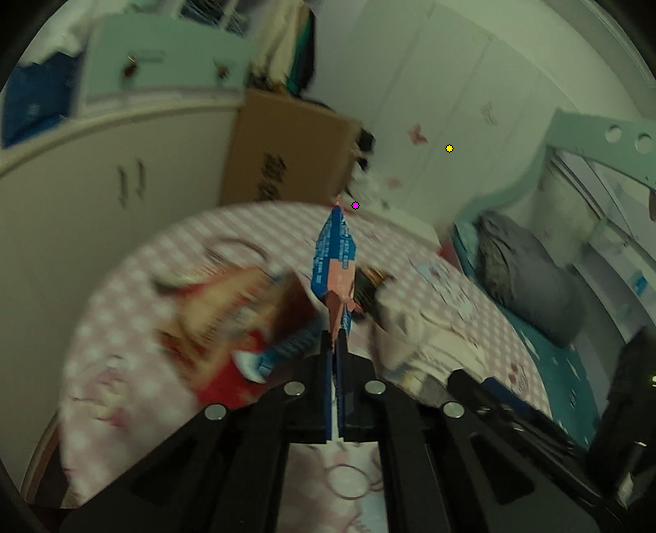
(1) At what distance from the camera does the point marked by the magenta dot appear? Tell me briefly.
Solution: The camera is 133.2cm from the point marked by the magenta dot.
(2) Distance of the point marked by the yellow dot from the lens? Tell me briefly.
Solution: Around 128.4cm.
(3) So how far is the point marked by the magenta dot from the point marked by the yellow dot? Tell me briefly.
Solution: Around 71.8cm, point to point.
